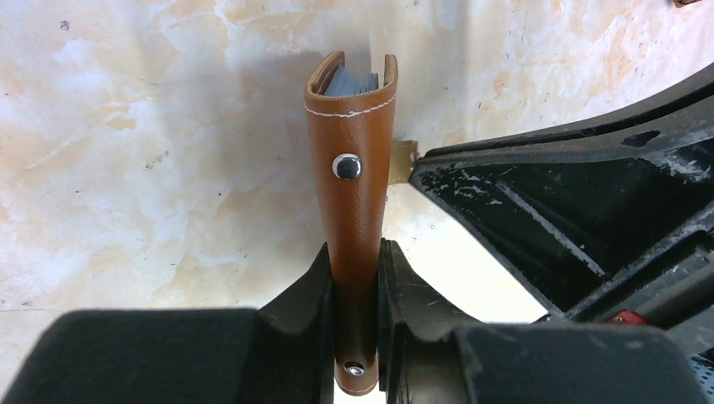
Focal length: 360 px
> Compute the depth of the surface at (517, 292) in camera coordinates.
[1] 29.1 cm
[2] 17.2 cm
1
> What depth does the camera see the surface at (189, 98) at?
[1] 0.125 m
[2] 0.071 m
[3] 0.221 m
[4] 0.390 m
1
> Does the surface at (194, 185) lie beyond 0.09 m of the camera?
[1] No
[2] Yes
2
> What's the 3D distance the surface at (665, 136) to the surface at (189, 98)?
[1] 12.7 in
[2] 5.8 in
2
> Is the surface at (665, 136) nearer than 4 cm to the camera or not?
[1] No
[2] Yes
1
